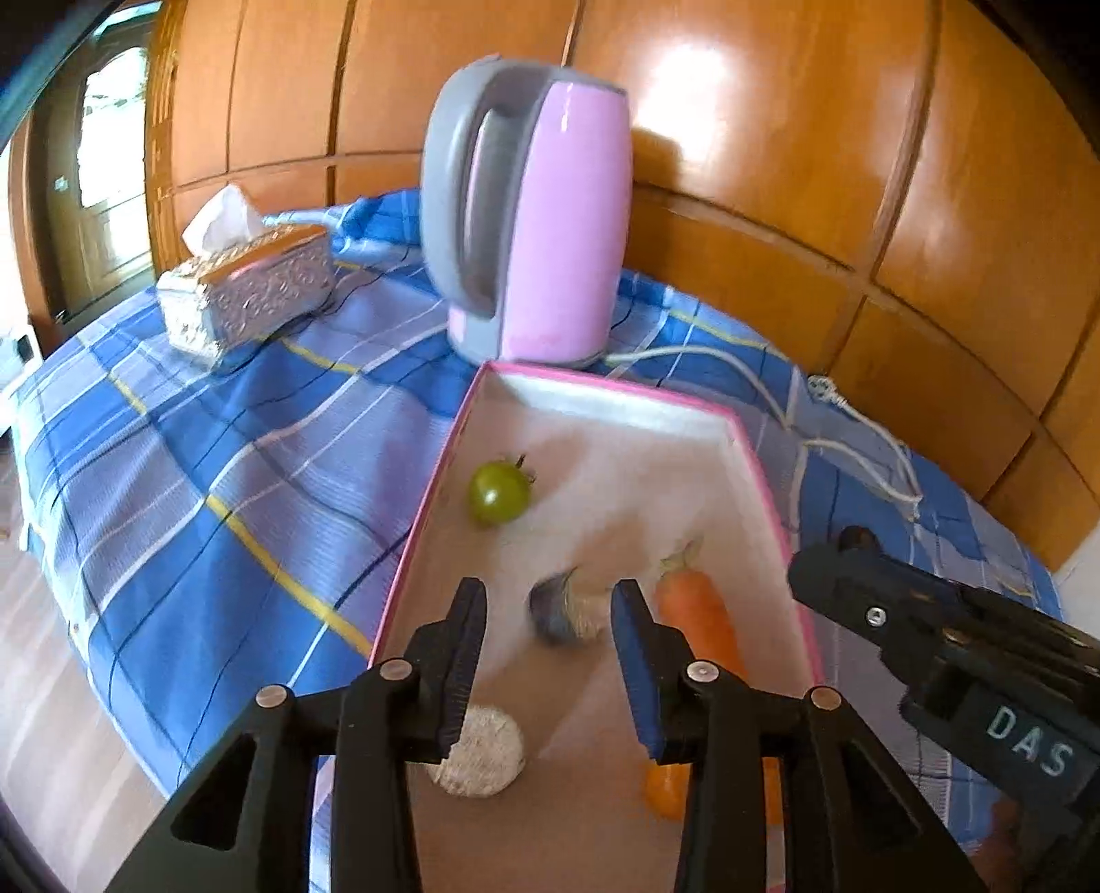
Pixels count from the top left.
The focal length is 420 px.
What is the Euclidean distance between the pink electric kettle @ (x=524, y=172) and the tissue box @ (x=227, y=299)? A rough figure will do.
approx. 27 centimetres

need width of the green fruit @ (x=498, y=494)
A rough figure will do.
approx. 3 centimetres

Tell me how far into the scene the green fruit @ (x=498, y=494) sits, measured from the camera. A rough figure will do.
approx. 21 centimetres

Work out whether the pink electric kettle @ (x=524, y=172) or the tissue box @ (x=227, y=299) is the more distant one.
the tissue box

